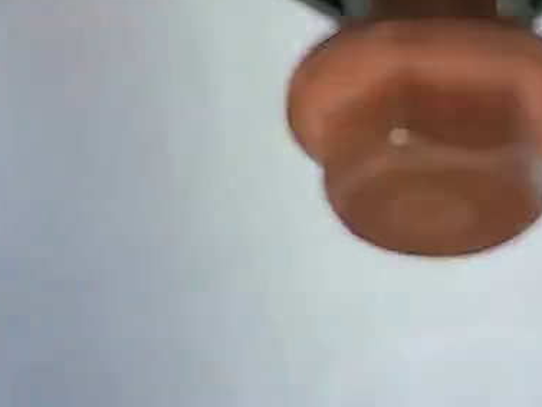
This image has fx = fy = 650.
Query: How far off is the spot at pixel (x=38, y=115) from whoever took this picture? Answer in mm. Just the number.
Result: 246
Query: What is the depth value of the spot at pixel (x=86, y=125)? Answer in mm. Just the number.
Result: 249
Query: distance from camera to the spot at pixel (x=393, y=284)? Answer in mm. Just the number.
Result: 281
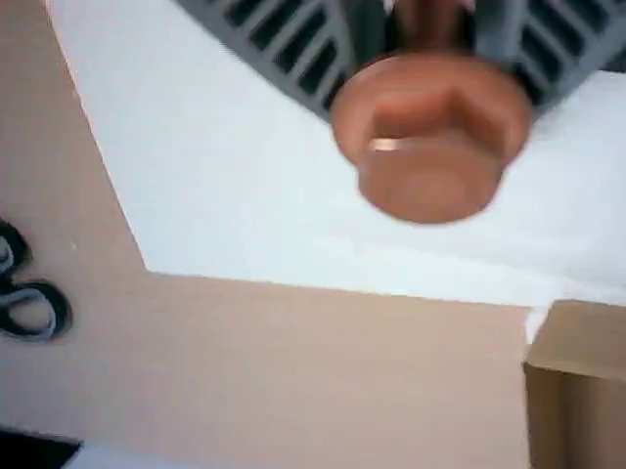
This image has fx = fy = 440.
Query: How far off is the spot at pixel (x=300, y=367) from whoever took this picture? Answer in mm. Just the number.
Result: 308
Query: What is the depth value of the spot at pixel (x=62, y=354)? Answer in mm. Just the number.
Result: 269
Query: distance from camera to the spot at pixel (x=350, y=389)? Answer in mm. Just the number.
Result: 312
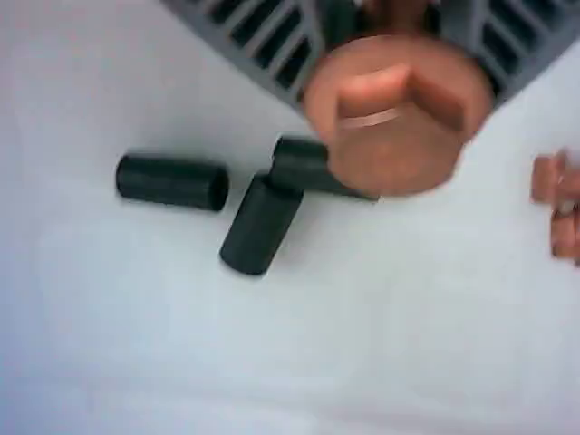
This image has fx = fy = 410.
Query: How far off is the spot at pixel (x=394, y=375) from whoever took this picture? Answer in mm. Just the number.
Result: 270
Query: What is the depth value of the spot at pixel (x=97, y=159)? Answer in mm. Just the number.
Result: 264
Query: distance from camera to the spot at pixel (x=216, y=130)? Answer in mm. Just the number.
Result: 290
